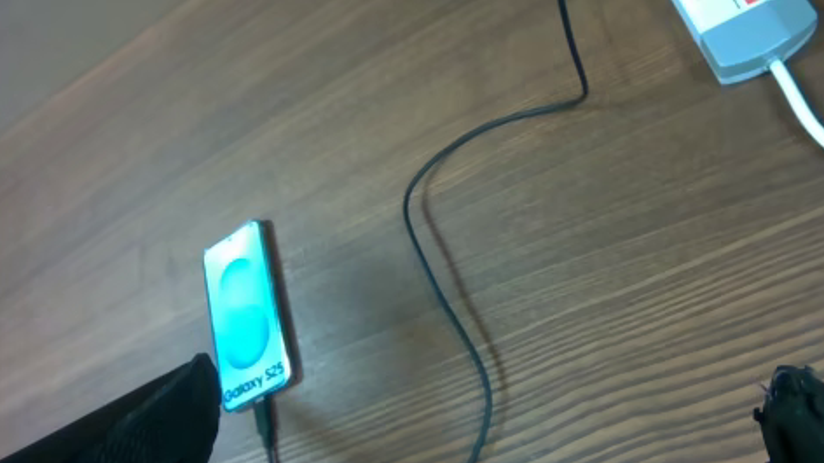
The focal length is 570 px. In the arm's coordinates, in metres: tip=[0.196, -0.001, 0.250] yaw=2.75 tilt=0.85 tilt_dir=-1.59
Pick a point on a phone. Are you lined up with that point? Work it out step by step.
Phone: at (247, 325)
Spot straight below the gripper: (668, 392)
Gap right in the picture ≈ -0.323 m
Gap up in the picture ≈ 0.047 m
Picture right, in the arm's axes = (cos(yaw), sin(yaw)) = (cos(2.75), sin(2.75)) = (-0.924, 0.382)
Picture up, in the arm's axes = (-sin(yaw), cos(yaw)) = (-0.382, -0.924)
Move = gap right · picture right + gap up · picture up = -0.323 · (-0.924, 0.382) + 0.047 · (-0.382, -0.924) = (0.280, -0.167) m
New position = tip + move = (0.196, -0.001) + (0.280, -0.167) = (0.476, -0.168) m
Distance to move = √(0.280² + (-0.167)²) = 0.326 m
Lined up (within 0.02 m)? 0.326 ≥ 0.02, so no
